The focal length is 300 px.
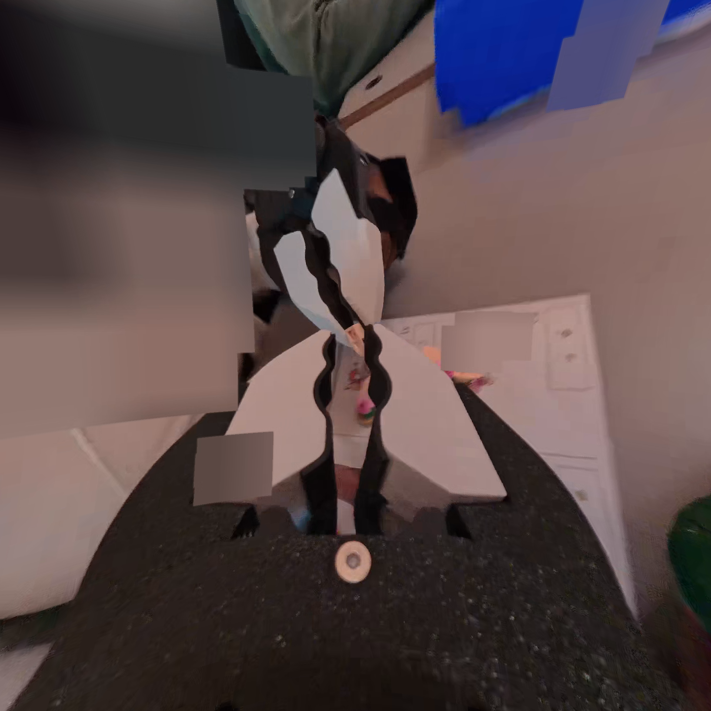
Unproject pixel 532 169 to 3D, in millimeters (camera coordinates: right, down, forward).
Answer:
(150, -157, 252)

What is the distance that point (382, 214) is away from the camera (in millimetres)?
191

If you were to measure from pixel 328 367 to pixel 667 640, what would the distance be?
15.8cm

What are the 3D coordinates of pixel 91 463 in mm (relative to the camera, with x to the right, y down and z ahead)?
(-167, 68, 188)

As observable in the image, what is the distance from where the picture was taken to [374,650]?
4.0cm

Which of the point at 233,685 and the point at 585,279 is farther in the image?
the point at 585,279

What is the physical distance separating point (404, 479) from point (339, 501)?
144mm

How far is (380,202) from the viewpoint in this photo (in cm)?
18.7

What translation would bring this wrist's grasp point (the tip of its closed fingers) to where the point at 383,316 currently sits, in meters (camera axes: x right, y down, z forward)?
(0.026, -0.024, 0.114)

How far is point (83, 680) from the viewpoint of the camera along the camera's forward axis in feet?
0.12

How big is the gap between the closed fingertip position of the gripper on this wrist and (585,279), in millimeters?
155

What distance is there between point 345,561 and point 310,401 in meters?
0.04

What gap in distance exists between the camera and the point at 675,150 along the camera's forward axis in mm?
196

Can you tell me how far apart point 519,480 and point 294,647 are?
5.3cm

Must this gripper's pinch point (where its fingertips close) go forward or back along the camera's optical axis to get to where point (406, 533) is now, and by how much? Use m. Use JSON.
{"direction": "back", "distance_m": 0.087}

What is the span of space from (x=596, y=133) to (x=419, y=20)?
0.55 metres

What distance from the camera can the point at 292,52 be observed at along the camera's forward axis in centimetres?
53.1

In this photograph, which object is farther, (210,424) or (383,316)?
(383,316)

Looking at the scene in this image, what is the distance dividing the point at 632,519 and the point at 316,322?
0.17 meters

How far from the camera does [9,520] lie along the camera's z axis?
163 mm

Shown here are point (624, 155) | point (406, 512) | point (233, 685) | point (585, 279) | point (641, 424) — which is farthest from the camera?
point (624, 155)

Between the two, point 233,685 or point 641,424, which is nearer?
point 233,685

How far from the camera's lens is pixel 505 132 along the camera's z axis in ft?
0.97

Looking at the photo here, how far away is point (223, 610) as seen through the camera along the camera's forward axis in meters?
0.04

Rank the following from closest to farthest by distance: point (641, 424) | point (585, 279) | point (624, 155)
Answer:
1. point (641, 424)
2. point (585, 279)
3. point (624, 155)

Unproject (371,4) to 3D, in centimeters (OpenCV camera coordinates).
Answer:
(2.6, -58.8, 49.9)

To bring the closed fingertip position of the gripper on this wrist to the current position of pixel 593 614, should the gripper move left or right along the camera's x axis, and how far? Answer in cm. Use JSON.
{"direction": "right", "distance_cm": 3.9}
